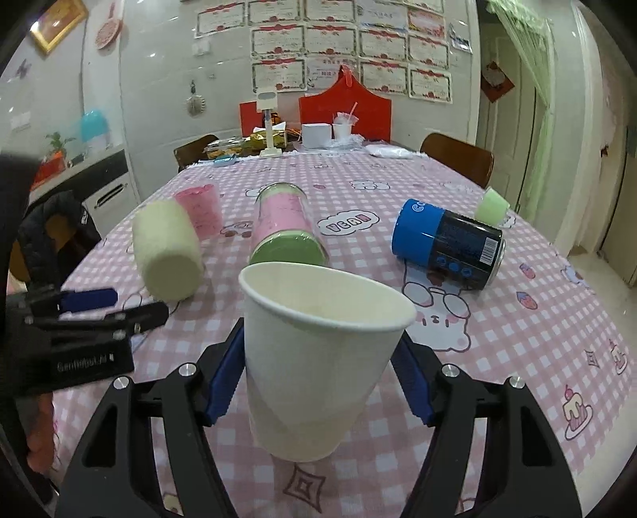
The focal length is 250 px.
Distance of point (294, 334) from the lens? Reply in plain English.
By my estimate, point (294, 334) is 7.0 cm from the camera.
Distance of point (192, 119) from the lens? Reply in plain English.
By my estimate, point (192, 119) is 102.9 cm from the camera.
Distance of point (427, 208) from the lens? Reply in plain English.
By my estimate, point (427, 208) is 22.2 cm from the camera.
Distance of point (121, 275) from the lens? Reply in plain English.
By my estimate, point (121, 275) is 24.6 cm from the camera.
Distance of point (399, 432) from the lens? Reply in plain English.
By my estimate, point (399, 432) is 11.8 cm from the camera.
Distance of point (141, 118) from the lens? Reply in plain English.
By my estimate, point (141, 118) is 95.9 cm from the camera.
